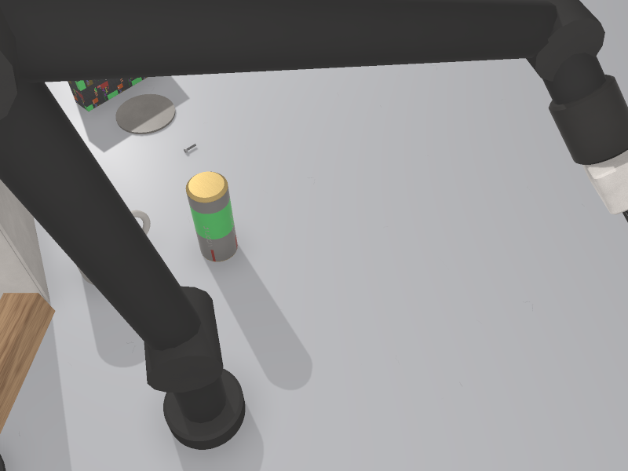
The can sits 76.8 centimeters from the camera.
The physical width of the can comes out to 5.2 centimeters.
The actual distance between the coaster at (145, 114) and the can at (212, 215) is close to 36.6 centimeters.
